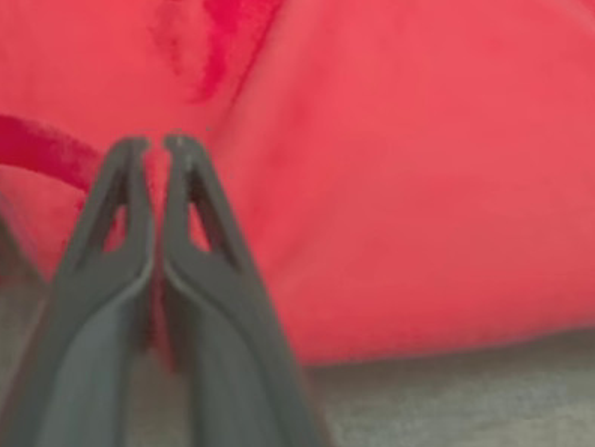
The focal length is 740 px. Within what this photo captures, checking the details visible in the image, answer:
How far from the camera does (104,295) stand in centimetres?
7.5

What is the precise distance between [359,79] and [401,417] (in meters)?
0.106

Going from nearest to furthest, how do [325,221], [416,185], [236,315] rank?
[236,315] → [325,221] → [416,185]

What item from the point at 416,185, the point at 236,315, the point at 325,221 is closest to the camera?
the point at 236,315

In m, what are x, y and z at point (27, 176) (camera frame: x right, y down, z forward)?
(-0.063, -0.010, 0.165)

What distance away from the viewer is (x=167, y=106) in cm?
23.4

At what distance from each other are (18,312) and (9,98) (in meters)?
0.066

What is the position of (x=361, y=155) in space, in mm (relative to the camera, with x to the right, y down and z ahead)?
(19, -21, 230)

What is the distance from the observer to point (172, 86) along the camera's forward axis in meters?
0.241

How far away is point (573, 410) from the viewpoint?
0.864ft

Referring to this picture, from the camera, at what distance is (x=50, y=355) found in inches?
2.68

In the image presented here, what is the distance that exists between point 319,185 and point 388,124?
4.2cm

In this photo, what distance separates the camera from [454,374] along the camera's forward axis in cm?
24.7

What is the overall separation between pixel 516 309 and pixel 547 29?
15.2 centimetres

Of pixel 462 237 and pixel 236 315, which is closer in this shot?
pixel 236 315

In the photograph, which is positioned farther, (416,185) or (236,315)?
(416,185)

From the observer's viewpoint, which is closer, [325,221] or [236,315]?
[236,315]

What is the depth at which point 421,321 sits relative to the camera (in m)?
0.200

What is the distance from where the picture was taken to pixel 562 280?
0.226 meters

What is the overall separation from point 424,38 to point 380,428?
0.457ft

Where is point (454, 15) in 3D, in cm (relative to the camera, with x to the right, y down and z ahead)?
(6.1, -8.1, 29.5)

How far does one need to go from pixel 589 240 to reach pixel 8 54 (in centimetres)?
18.7

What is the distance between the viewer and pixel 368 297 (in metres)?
0.196
